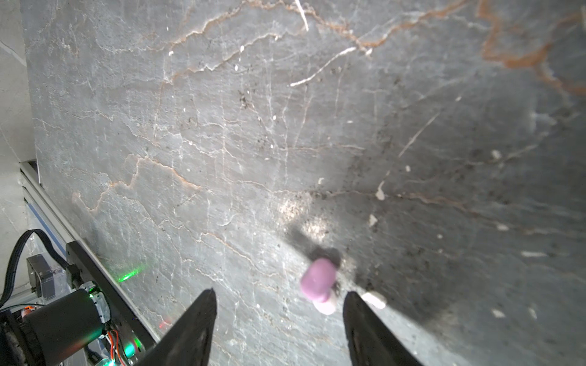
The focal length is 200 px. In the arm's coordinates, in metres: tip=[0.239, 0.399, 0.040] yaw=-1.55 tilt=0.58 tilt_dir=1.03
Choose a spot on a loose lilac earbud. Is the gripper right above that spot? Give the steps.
Loose lilac earbud: pixel (319, 281)
Going straight down, the gripper lands at: (304, 273)
Offset right in the image ≈ 0.010 m
Offset up in the image ≈ 0.000 m
Image right, in the arm's axes = (cos(yaw), sin(yaw)) = (cos(-1.55), sin(-1.55)) = (0.021, -1.000)
Image up, in the arm's axes = (-sin(yaw), cos(yaw)) = (1.000, 0.021)
Move = offset right × image right + offset up × image up = 0.010 × (0.021, -1.000) + 0.000 × (1.000, 0.021) = (0.000, -0.010) m
Goal = tip + move = (0.239, 0.399) + (0.000, -0.010) = (0.239, 0.389) m
Distance to move = √(0.000² + (-0.010)²) = 0.010 m
Lined up (within 0.02 m)? 0.010 < 0.02, so yes
